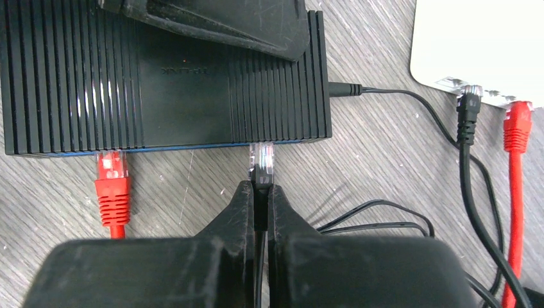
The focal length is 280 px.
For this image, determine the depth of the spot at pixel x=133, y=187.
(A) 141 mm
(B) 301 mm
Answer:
(A)
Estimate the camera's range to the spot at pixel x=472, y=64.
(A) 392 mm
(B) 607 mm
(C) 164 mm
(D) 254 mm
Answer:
(C)
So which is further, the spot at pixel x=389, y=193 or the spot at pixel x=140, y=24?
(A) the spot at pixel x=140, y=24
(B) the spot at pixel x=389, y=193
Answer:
(B)
